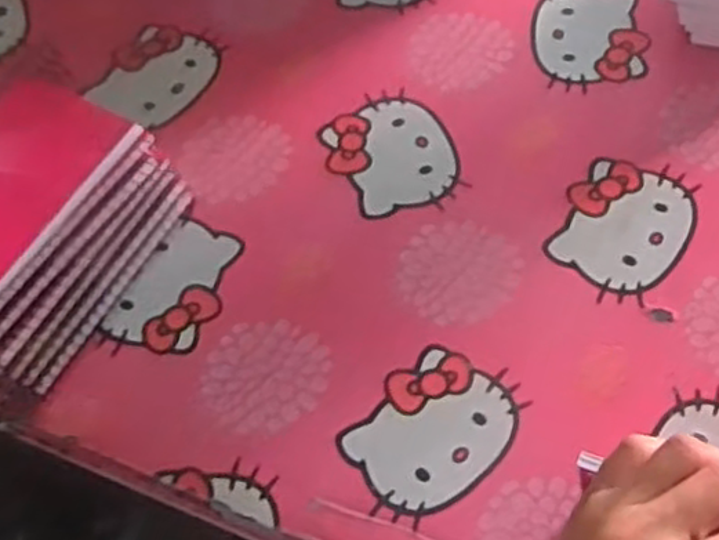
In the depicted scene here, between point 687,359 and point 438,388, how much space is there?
0.429ft

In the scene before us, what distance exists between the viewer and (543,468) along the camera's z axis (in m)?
0.427

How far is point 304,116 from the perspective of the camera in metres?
0.566

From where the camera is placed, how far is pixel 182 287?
530 millimetres

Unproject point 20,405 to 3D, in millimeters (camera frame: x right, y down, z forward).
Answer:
(-162, 68, 505)

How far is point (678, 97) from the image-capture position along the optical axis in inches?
19.79

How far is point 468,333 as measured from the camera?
1.553ft

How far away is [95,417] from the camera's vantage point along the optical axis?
1.666 feet

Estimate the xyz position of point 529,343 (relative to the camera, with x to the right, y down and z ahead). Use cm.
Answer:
(9.1, 3.9, 46.0)

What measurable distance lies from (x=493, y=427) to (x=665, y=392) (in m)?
0.090

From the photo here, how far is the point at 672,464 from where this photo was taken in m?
0.308

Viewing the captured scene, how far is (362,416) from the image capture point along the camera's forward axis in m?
0.467

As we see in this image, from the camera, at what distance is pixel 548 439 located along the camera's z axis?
0.433 meters

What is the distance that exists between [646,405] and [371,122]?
0.243 m

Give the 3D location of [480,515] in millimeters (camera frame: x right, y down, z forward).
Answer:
(61, 119, 427)

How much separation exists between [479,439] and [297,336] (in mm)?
117

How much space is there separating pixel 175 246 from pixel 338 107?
0.412 feet
